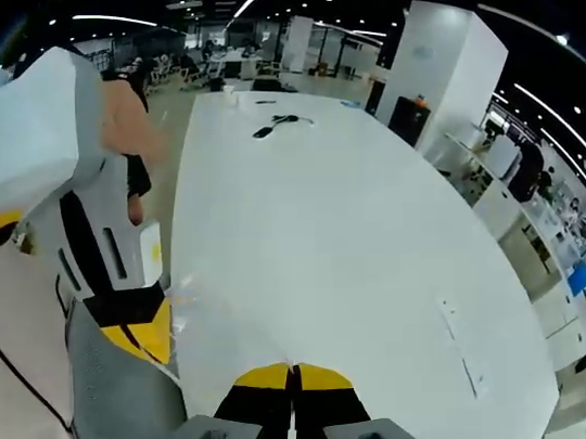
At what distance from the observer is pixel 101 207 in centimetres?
7.3

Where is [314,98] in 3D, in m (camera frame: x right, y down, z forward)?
(0.153, -0.910, 1.523)

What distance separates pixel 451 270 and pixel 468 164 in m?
2.31

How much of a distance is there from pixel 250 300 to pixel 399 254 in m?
0.39

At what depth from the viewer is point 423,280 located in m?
0.49

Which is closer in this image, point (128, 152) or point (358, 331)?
point (128, 152)

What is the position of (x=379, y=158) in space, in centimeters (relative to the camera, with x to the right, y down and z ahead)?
(37.1, -27.4, 92.6)

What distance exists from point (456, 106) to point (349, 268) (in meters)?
2.70

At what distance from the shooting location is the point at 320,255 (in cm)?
49.8

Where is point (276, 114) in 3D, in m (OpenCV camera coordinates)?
(-0.086, -0.556, 1.109)

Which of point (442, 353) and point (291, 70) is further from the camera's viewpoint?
point (291, 70)

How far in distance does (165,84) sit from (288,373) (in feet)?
18.01

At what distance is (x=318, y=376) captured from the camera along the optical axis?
78 mm

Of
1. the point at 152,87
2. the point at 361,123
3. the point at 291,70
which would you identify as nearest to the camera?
the point at 361,123

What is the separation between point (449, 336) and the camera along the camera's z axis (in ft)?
1.27

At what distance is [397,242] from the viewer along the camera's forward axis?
572 mm

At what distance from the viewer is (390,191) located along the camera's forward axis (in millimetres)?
750

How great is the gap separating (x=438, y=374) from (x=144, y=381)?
0.55 m

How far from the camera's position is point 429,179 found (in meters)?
0.92

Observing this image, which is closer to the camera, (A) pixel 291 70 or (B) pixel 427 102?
(B) pixel 427 102

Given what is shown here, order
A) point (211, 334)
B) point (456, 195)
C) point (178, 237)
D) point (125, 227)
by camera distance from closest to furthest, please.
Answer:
point (125, 227)
point (211, 334)
point (178, 237)
point (456, 195)

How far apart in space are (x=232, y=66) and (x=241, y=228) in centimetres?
512.5

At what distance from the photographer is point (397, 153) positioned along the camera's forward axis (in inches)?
40.86
